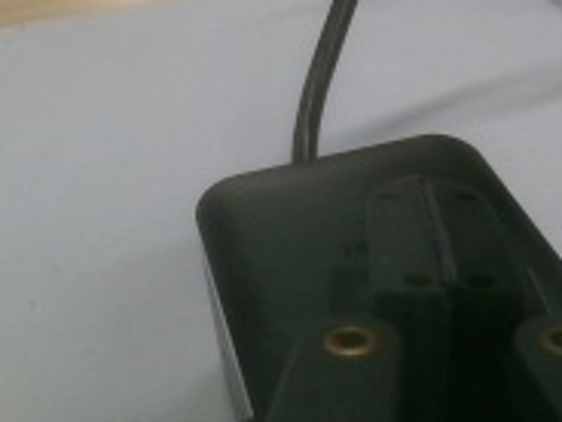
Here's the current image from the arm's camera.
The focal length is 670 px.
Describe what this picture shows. A dark, rounded rectangular device with a cable lies on a pale surface, with dark gripper parts bearing brass-coloured rings at the bottom of the view.
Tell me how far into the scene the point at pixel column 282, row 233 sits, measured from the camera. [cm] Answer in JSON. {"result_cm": 12}
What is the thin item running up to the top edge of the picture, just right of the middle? It is a dark cable.
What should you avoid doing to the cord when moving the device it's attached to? Yanking or sharply bending it.
